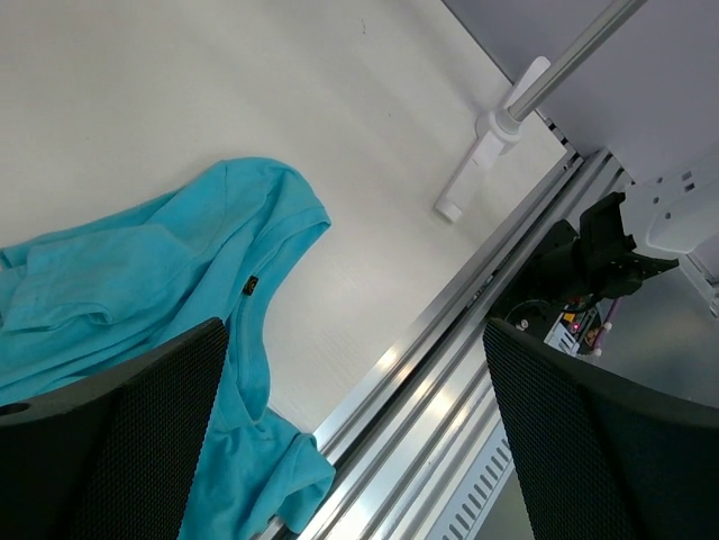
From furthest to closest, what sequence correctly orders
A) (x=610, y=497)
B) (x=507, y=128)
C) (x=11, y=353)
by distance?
(x=507, y=128) → (x=11, y=353) → (x=610, y=497)

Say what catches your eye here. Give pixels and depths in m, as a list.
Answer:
- teal t-shirt (124, 269): 0.277 m
- small dark neck label (252, 286): 0.359 m

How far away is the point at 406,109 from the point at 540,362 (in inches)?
18.88

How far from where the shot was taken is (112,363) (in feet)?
0.88

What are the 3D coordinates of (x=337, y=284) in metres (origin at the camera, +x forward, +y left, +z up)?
(0.414, 0.022, -0.009)

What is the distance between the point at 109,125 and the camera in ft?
1.22

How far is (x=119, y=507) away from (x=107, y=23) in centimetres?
46.0

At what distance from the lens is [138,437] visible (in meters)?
0.09

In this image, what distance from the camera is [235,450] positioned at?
1.007 feet

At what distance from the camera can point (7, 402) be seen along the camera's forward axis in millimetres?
229

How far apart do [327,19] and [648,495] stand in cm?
57.6

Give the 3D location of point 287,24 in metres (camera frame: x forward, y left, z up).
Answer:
(0.493, 0.084, 0.283)

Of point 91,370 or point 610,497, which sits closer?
point 610,497

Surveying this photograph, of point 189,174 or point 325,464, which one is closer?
point 325,464

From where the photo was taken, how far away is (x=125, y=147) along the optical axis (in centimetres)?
37.0

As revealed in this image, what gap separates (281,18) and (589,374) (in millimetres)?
524

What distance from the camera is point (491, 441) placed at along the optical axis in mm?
428

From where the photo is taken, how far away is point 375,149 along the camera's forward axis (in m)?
0.49
